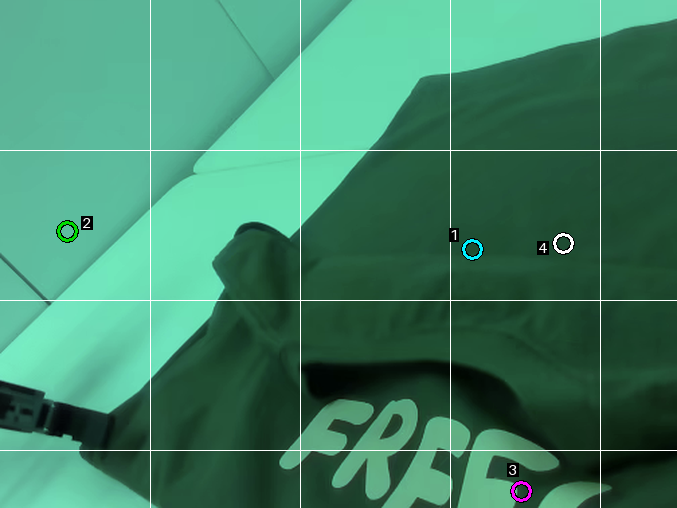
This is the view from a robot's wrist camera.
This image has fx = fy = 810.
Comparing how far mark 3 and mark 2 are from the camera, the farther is mark 2.
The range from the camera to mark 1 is 45 centimetres.
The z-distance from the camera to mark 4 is 41 centimetres.
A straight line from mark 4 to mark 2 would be 62 centimetres long.
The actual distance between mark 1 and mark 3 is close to 18 centimetres.
